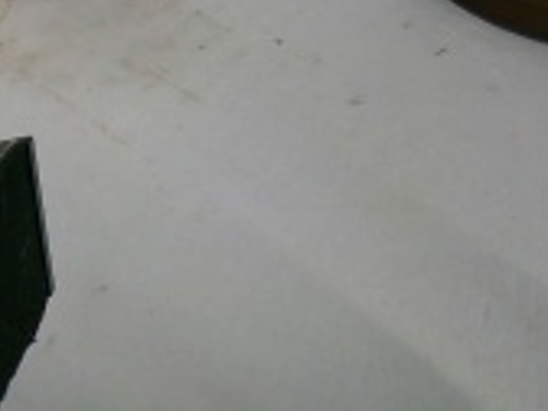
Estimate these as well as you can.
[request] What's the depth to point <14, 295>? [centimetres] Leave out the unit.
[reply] 9.5
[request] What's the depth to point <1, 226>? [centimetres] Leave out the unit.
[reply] 9.2
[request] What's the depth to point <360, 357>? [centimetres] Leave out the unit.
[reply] 13.2
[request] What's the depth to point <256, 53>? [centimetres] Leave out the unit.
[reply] 19.4
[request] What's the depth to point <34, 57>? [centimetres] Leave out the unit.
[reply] 19.3
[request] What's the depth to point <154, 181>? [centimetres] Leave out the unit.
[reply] 16.2
